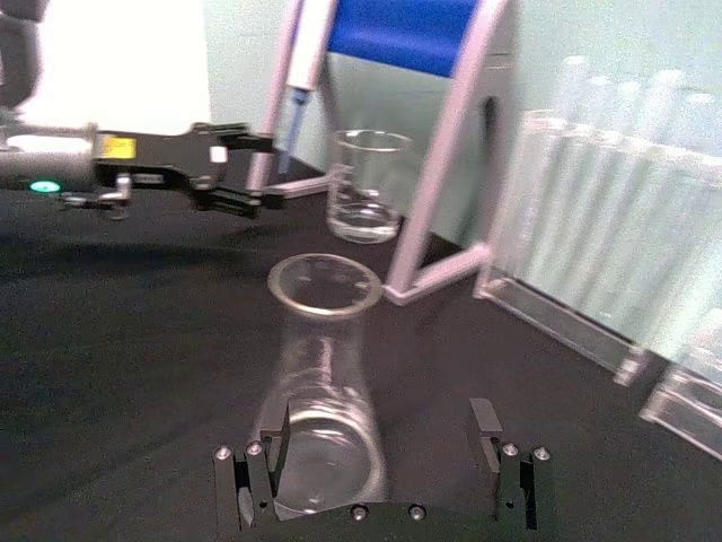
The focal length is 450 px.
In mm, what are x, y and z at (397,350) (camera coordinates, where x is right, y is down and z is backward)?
(33, 67, -374)

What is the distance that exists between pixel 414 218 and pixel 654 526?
0.28 m

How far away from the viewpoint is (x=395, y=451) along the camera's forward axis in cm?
28.9

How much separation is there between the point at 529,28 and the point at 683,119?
0.594 ft

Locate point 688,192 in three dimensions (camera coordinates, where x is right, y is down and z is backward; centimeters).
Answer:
(26.0, -6.2, -34.6)

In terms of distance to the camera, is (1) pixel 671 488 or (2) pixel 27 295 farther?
(2) pixel 27 295

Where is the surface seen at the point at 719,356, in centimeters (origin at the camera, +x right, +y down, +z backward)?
(29.0, 6.8, -35.4)

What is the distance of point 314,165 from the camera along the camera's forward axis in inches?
29.87

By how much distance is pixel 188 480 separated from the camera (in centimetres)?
25.6

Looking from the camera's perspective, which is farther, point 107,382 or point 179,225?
point 179,225

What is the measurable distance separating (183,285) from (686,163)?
16.63 inches

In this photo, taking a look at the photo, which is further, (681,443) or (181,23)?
(181,23)

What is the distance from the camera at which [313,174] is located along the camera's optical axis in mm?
727

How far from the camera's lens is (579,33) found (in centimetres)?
38.7

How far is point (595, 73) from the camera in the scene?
387 mm

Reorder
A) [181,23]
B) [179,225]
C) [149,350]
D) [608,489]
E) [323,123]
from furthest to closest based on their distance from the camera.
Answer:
1. [181,23]
2. [323,123]
3. [179,225]
4. [149,350]
5. [608,489]

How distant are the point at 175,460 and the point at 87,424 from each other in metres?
0.07

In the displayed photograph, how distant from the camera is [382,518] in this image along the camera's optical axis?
101 millimetres

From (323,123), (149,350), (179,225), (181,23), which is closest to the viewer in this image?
(149,350)

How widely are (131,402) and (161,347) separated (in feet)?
0.19

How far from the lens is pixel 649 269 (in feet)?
1.28

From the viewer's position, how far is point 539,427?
316 mm

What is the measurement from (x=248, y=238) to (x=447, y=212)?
247mm
